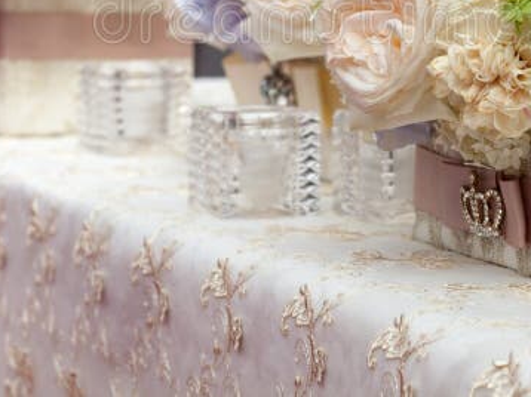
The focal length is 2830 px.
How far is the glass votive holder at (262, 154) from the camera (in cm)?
155.3
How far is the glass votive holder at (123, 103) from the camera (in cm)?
180.4
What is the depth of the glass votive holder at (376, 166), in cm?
153.3
